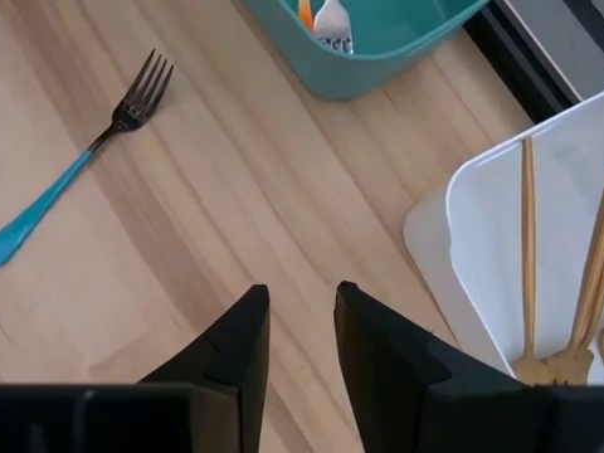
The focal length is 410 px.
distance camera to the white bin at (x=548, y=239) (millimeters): 282
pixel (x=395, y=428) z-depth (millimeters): 73
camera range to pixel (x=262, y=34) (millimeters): 284
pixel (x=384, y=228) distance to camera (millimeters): 276
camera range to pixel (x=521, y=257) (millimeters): 254
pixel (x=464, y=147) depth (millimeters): 291
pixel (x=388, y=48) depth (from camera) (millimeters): 288
